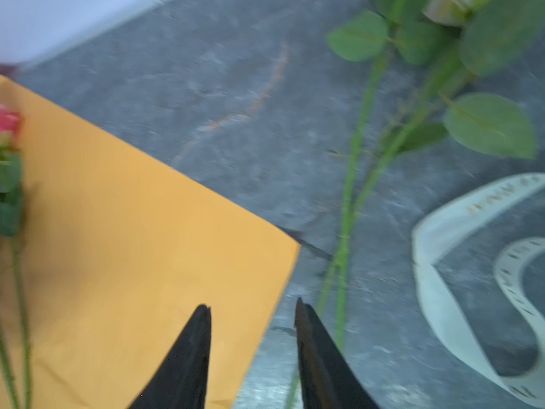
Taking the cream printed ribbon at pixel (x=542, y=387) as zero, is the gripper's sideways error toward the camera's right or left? Left.
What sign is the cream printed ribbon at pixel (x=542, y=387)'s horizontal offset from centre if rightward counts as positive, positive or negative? Positive.
